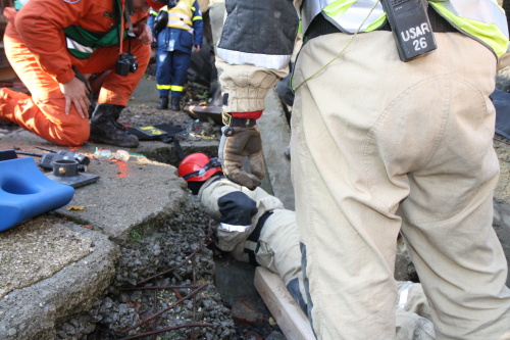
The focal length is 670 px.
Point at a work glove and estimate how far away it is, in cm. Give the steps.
Pixel: (241, 148)
Edges: (228, 113), (250, 189)
Apparent span = √((250 − 228)² + (189 − 113)²) = 79 px
Physical span ≈ 22.2 cm
Distance from the camera = focal length × physical span ÷ apparent span = 670 × 22.2 ÷ 79 = 188.3 cm
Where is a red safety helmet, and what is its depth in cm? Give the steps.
Pixel: (198, 167)
Edges: (177, 171), (220, 163)
Apparent span = √((220 − 177)² + (171 − 163)²) = 44 px
Physical span ≈ 19.4 cm
Distance from the camera = focal length × physical span ÷ apparent span = 670 × 19.4 ÷ 44 = 295.4 cm
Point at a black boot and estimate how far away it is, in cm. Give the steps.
Pixel: (110, 127)
Edges: (95, 109), (129, 147)
Apparent span = √((129 − 95)² + (147 − 109)²) = 51 px
Physical span ≈ 24.2 cm
Distance from the camera = focal length × physical span ÷ apparent span = 670 × 24.2 ÷ 51 = 317.9 cm
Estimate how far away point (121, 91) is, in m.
3.28
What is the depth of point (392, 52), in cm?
153.9
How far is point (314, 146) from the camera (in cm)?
162.3
